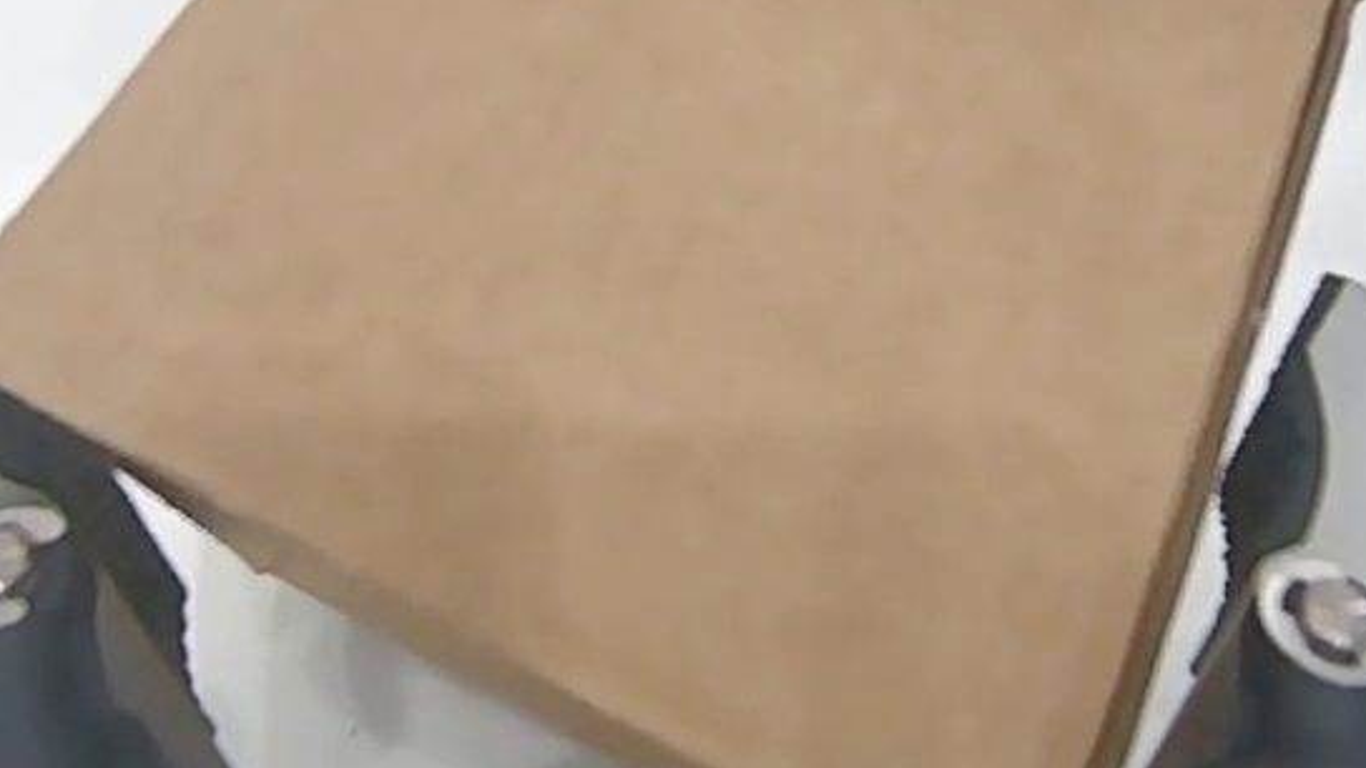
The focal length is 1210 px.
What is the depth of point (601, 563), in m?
0.083
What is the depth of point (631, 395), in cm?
8.8
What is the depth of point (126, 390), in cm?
8.6
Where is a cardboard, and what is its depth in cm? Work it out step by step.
Position in the image: (699, 234)
Edge pixels: (170, 35), (1232, 406)
Span in the image = √((1232 − 170)² + (406 − 35)²) = 1125 px
True span ≈ 9.0 cm
Depth = focal length × true span / span in the image = 1210 × 9.0 / 1125 = 9.7 cm
